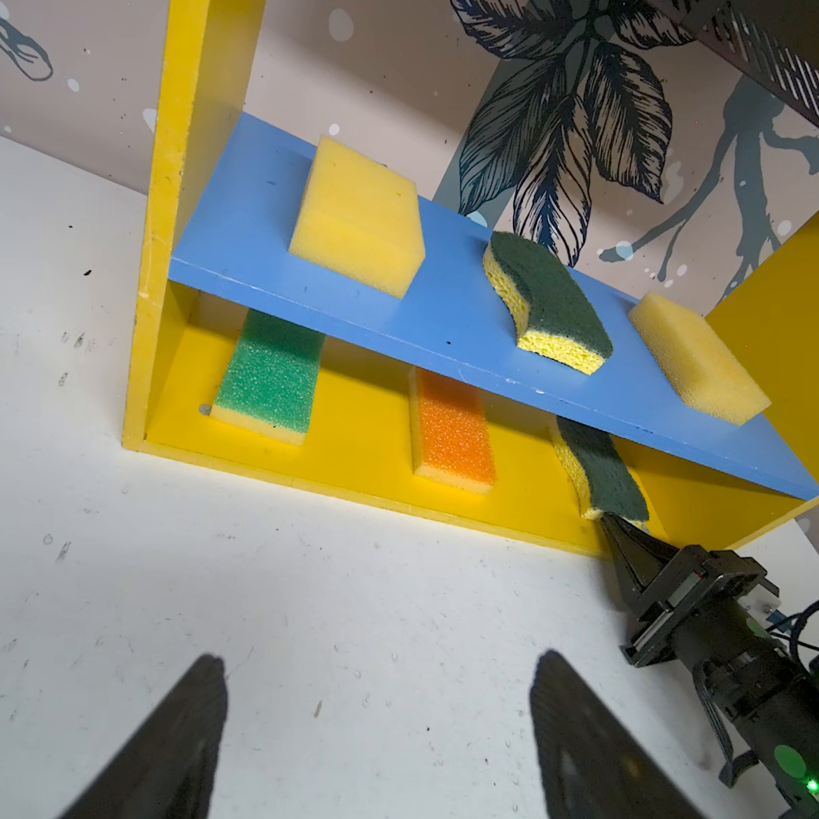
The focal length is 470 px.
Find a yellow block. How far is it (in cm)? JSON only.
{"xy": [358, 227], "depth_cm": 25.0}
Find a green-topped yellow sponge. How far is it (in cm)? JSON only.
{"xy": [586, 451], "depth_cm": 46.8}
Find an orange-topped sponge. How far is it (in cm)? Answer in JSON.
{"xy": [451, 439], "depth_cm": 39.7}
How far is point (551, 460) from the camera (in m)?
0.47
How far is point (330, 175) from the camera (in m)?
0.27
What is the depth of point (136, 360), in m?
0.25
